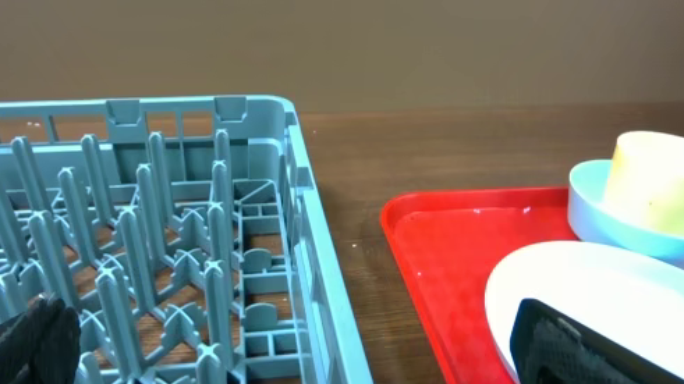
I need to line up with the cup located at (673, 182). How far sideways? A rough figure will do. right by 0.27 m
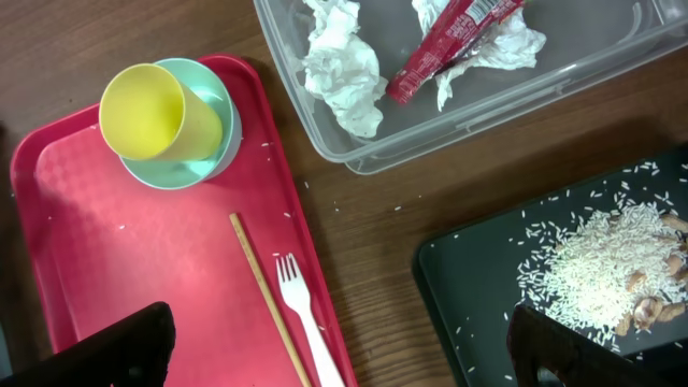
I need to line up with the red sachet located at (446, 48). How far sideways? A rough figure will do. right by 0.09 m
